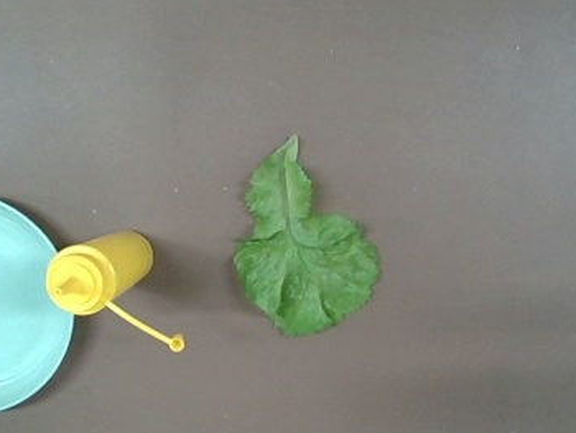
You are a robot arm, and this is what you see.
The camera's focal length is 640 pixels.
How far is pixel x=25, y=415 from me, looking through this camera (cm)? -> 57.0
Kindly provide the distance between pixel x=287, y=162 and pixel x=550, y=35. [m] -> 0.248
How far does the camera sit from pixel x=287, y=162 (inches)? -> 21.6
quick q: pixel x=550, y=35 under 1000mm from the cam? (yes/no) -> Yes
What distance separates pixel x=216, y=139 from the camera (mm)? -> 555
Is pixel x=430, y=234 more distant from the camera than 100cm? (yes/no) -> No
